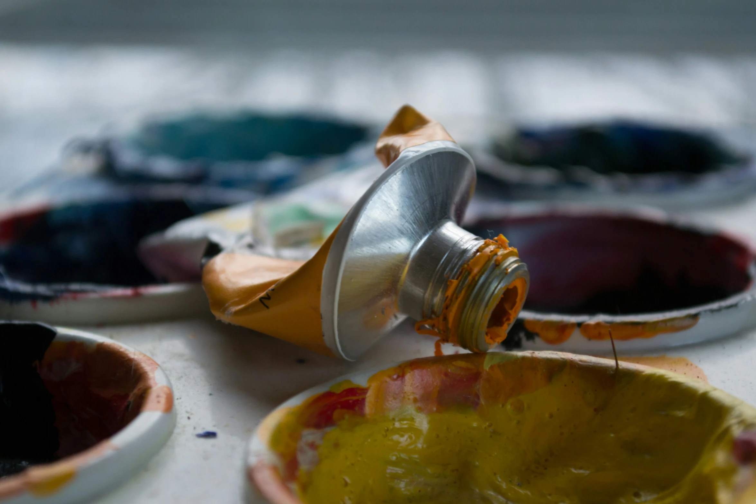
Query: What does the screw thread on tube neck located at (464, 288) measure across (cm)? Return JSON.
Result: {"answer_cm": 1.0}
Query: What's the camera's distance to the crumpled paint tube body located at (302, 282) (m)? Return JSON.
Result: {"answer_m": 0.099}
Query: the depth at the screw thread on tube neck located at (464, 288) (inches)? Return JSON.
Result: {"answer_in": 3.9}
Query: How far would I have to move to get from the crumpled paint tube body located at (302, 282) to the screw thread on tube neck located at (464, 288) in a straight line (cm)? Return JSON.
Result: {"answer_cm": 1.4}
